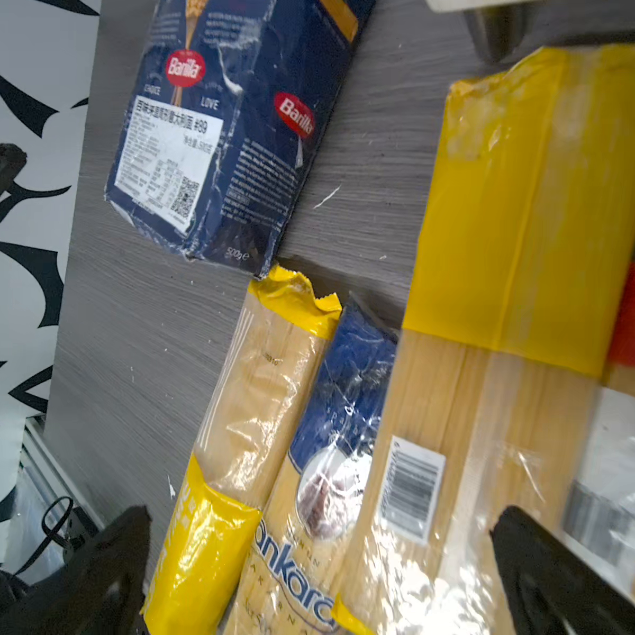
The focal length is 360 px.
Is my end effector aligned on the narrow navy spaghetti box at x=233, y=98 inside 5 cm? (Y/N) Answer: N
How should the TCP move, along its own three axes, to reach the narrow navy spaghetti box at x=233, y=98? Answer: left 4.8 cm / up 10.2 cm / forward 16.7 cm
